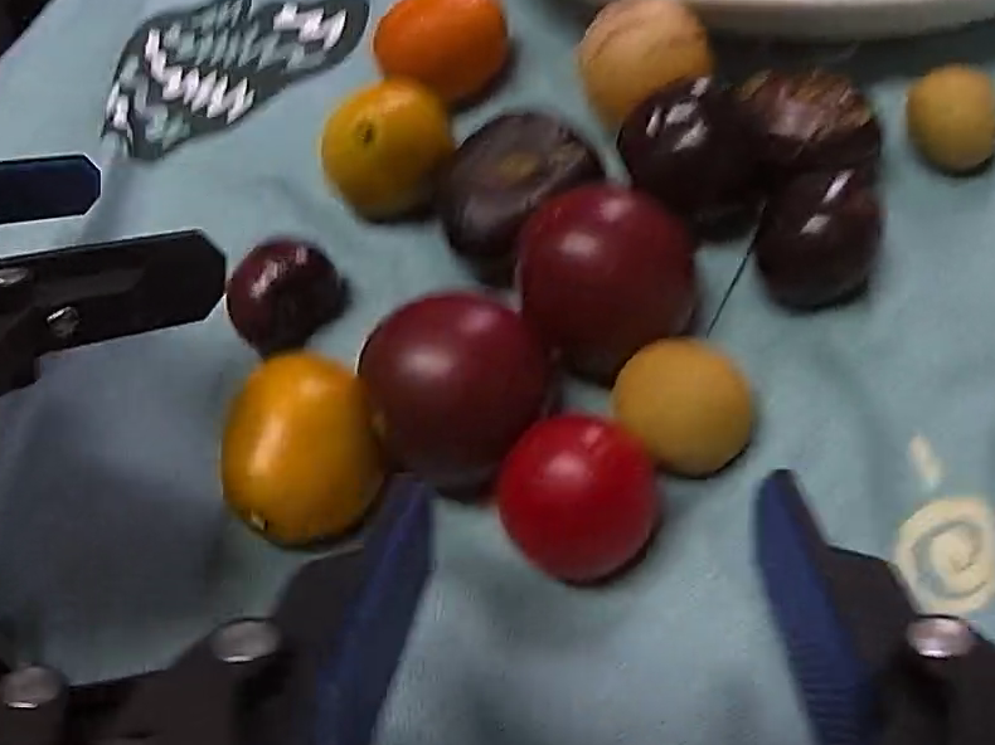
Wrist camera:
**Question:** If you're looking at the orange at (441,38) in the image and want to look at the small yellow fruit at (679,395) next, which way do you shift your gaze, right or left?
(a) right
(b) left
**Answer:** (a)

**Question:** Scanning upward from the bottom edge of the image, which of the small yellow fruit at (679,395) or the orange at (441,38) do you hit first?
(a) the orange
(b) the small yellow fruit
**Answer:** (b)

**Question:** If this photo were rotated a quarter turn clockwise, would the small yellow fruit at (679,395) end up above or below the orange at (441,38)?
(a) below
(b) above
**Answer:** (a)

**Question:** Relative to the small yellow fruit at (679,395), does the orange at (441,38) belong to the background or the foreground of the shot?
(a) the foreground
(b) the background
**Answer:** (b)

